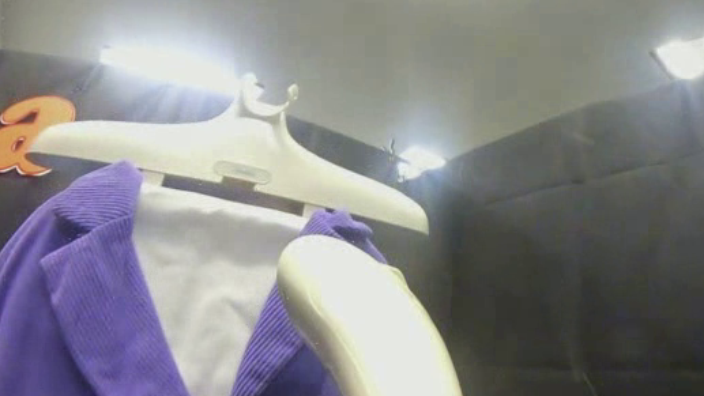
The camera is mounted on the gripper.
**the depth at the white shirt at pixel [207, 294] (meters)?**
0.30

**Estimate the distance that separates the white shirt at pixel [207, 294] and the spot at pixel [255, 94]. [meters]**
0.22

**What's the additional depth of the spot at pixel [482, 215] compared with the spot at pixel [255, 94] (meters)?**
0.57

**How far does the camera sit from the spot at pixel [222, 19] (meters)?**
2.29

